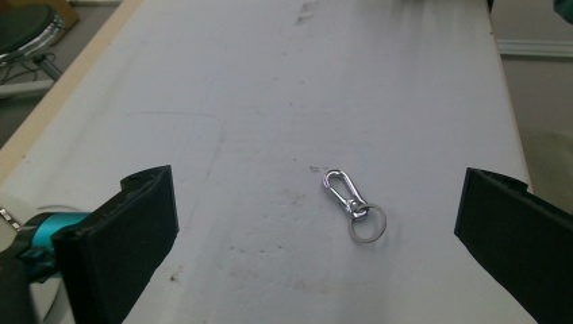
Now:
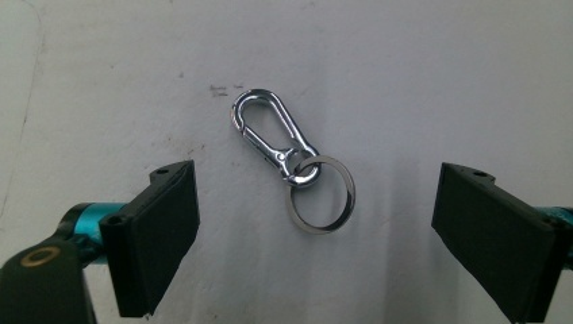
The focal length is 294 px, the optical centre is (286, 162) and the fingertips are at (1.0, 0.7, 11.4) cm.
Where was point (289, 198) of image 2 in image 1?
[350, 225]
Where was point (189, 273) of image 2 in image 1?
[291, 261]
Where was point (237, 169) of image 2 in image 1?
[322, 209]
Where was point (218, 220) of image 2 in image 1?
[310, 234]
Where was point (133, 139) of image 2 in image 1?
[265, 189]
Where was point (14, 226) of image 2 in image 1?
[195, 227]
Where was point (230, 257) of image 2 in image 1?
[315, 254]
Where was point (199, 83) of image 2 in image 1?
[304, 164]
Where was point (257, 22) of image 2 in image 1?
[337, 137]
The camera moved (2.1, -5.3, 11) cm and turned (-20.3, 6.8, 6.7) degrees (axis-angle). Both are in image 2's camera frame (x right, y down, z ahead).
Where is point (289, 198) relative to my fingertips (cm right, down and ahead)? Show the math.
Same point in image 1: (350, 225)
Lens distortion: small
With the camera's turn undone = (350, 225) rotated by (20.3, -6.8, -6.7) degrees = (314, 114)
Disparity in y = 114 - 198 = -84 px
Pixels from centre = 114 - 162 = -48 px
Depth = (focal length * move down - pixels from centre * move ahead) / disparity = (294 * (-5.3) - (-48) * 11) / (-84) = (-1558.2 - (-528)) / (-84) = -1030.2 / (-84) = 12.3 cm
Right of the camera = (x - centre x) * depth / focal length = (289 - 286) * 12.3 / 294 = 0.1 cm
Down from the camera = (y - centre y) * depth / focal length = (198 - 162) * 12.3 / 294 = 1.5 cm
From the fingertips = (right, down, depth) - fingertips = (0.1, 1.5, 12.3) - (1.0, 0.7, 11.4) = (-0.9, 0.8, 0.9) cm
If I closed now, would that point be between the fingertips? maybe
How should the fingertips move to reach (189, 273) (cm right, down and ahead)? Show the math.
Same point in image 1: (291, 261)
Lens distortion: small
With the camera's turn undone = (291, 261) rotated by (20.3, -6.8, -6.7) degrees = (261, 154)
Disparity in y = 154 - 273 = -119 px
Pixels from centre = 154 - 162 = -8 px
Depth = (focal length * move down - pixels from centre * move ahead) / disparity = (294 * (-5.3) - (-8) * 11) / (-119) = (-1558.2 - (-88)) / (-119) = -1470.2 / (-119) = 12.4 cm
Right of the camera = (x - centre x) * depth / focal length = (189 - 286) * 12.4 / 294 = -4.1 cm
Down from the camera = (y - centre y) * depth / focal length = (273 - 162) * 12.4 / 294 = 4.7 cm
From the fingertips = (right, down, depth) - fingertips = (-4.1, 4.7, 12.4) - (1.0, 0.7, 11.4) = (-5.1, 4.0, 1.0) cm
If I closed now, would that point be between the fingertips? no
